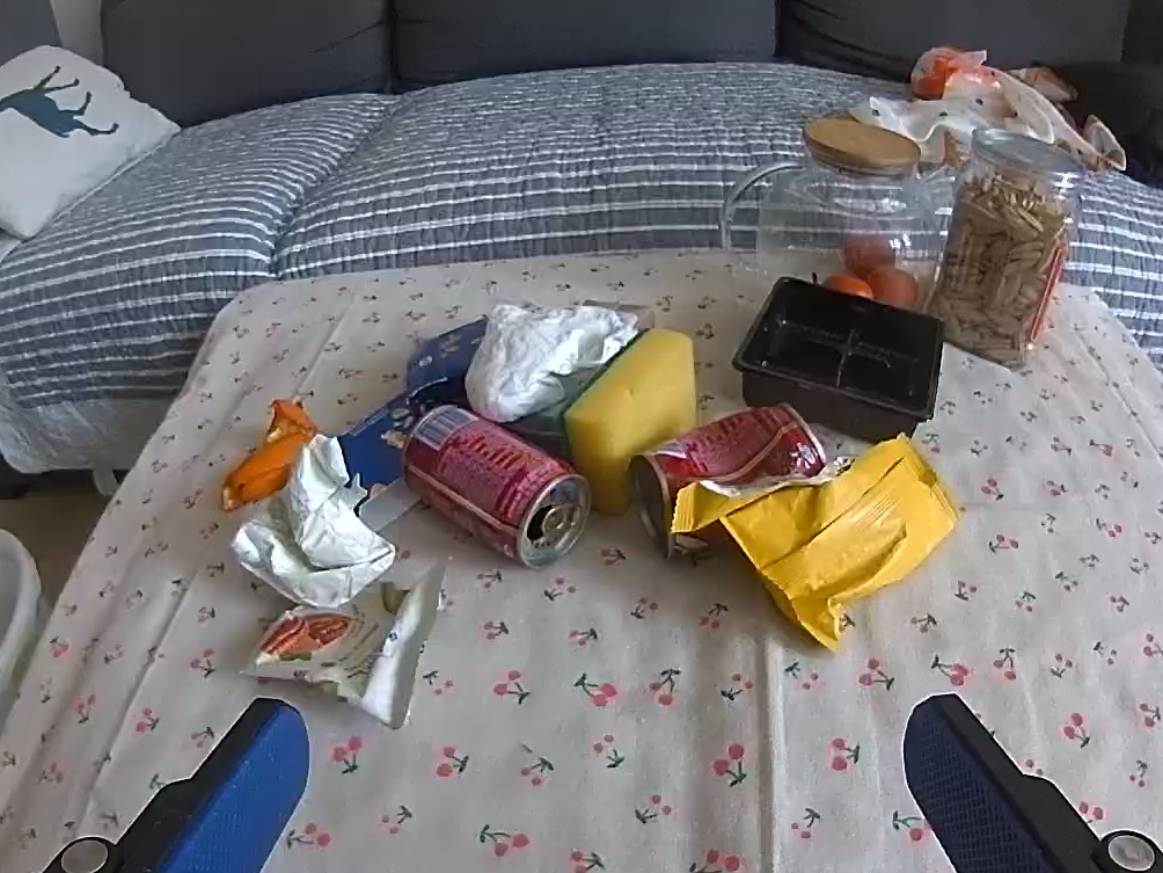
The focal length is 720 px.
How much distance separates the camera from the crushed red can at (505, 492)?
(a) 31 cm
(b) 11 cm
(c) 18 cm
a
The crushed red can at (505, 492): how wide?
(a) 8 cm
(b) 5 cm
b
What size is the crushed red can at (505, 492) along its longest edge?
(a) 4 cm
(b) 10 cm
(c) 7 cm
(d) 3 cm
b
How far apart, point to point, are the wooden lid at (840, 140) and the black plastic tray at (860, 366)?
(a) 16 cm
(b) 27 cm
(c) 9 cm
a
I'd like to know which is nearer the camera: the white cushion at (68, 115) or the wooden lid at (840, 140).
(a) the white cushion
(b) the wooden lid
b
